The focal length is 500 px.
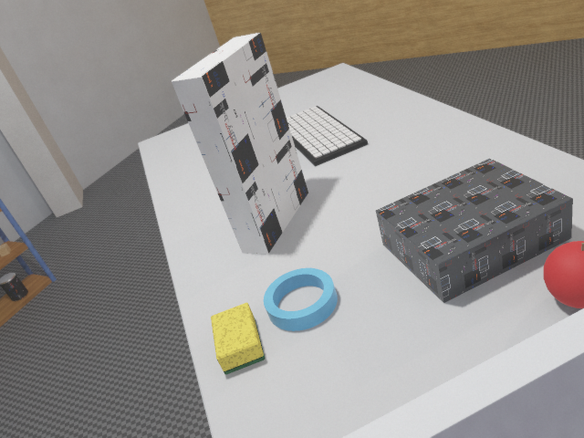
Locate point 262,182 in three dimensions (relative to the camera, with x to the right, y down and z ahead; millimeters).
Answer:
(-50, -60, 829)

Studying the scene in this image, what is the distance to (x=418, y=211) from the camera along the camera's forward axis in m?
0.717

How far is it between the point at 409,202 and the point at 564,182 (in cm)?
26.9

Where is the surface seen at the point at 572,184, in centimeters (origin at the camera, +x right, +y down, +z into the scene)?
(44.5, -5.4, 78.0)

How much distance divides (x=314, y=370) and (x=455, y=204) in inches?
12.04

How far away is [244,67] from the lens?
77.7 centimetres

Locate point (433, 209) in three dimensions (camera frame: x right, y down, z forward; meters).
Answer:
(0.204, -0.014, 0.711)

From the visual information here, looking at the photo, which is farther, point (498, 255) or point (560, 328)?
point (498, 255)

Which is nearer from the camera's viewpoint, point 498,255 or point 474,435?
point 474,435

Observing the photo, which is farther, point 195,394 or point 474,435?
point 195,394

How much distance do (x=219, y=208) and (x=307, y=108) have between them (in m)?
0.486

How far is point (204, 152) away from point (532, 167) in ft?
1.821

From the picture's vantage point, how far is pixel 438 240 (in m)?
0.651

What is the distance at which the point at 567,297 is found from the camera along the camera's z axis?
22.07 inches

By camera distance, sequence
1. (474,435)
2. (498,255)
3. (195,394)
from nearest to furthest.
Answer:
(474,435) < (498,255) < (195,394)

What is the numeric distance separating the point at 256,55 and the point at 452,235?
42.5 centimetres

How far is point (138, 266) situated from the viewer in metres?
2.195

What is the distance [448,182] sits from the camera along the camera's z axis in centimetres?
75.8

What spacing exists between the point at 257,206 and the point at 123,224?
193.3 cm

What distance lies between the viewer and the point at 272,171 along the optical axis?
2.815ft

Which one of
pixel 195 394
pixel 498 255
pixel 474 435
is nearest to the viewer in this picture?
pixel 474 435

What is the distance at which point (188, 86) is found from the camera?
2.304 ft

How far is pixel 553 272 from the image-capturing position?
1.863 feet
